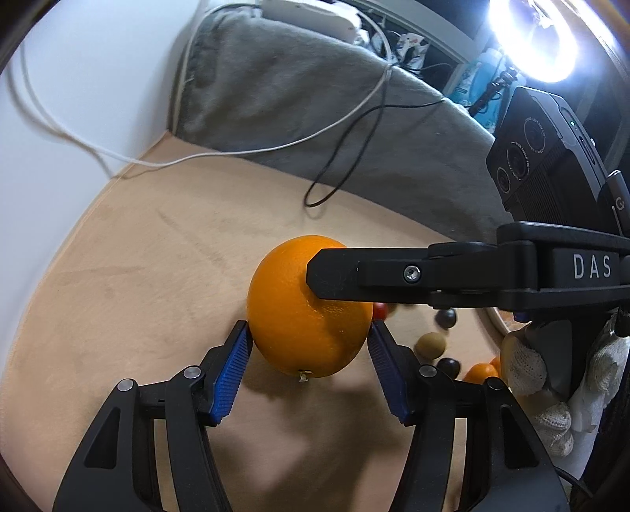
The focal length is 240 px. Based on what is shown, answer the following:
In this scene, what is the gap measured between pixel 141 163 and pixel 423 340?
338 millimetres

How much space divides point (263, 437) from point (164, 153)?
30.6 centimetres

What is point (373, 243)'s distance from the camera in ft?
0.883

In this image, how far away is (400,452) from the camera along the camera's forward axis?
0.122m

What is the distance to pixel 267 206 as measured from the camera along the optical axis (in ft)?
0.798

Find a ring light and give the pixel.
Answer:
(540, 43)

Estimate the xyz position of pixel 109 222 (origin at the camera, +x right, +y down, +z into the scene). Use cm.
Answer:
(-17.3, -3.3, 15.4)

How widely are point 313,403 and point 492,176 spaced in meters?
0.194

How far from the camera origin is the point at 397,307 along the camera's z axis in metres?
0.220

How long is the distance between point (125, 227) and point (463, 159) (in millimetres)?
405

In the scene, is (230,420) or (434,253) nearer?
(434,253)

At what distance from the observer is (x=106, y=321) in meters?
0.111

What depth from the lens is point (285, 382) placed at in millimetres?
138

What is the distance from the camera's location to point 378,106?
23.3 cm

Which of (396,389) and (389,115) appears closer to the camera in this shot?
(396,389)

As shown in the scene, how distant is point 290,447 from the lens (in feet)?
0.359

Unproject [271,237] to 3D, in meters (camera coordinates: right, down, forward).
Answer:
(-0.035, -0.022, 0.217)

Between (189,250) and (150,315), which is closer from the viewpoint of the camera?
(150,315)
